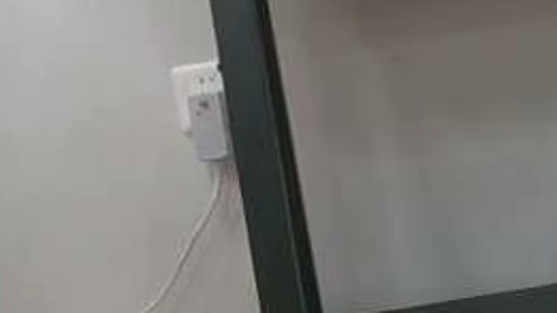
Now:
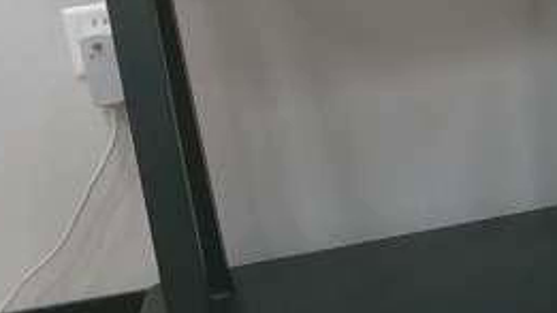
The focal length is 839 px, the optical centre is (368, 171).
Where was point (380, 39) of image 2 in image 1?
[478, 98]
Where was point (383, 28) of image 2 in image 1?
[481, 87]
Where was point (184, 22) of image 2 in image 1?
[288, 80]
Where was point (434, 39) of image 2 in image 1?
[532, 98]
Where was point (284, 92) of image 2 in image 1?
[383, 149]
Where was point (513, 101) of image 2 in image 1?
out of view
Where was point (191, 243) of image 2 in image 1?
[295, 300]
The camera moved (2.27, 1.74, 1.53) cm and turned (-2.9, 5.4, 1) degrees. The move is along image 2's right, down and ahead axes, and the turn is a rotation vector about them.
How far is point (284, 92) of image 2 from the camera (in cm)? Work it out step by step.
Match in image 1: (383, 149)
Lens distortion: small
Without the rotation = (383, 149) rotated by (2.9, -5.4, -1) degrees = (303, 107)
Shift in x = 303 - 284 = 19 px
Pixels from centre = 303 - 368 = -65 px
Depth = (focal length * move right - pixels from centre * move ahead) / shift = (839 * 2.27 - (-65) * 1.53) / 19 = (1904.53 - (-99.45)) / 19 = 2003.98 / 19 = 105.5 cm
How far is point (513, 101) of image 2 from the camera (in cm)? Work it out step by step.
Match in image 1: out of view, so can't triangulate
Estimated depth: about 109.0 cm
